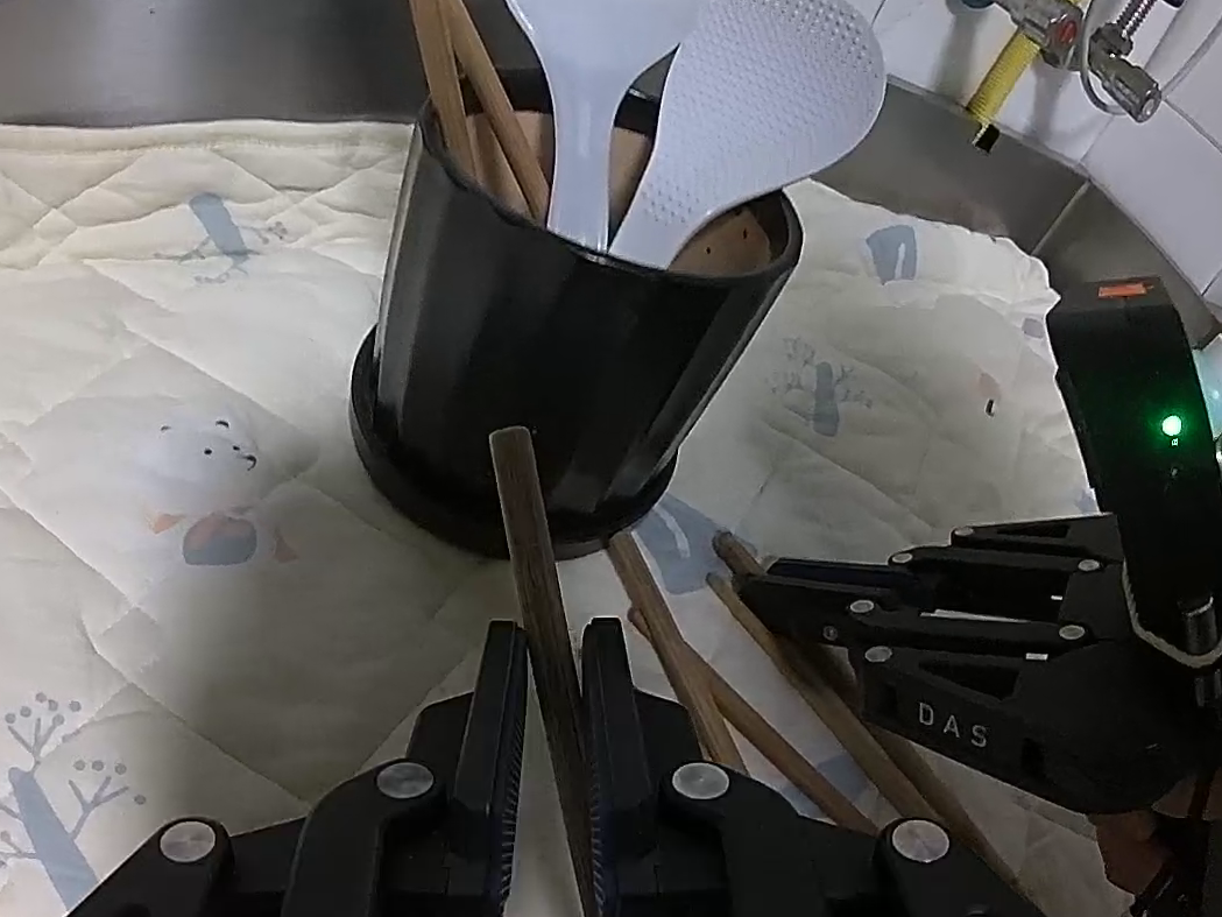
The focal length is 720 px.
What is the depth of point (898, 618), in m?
0.18
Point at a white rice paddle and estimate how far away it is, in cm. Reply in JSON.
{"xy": [775, 87], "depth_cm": 18.8}
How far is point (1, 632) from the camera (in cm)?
15.0
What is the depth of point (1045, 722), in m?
0.12
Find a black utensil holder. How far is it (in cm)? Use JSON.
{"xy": [502, 324], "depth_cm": 15.7}
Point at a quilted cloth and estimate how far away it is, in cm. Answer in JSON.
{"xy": [36, 556], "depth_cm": 16.6}
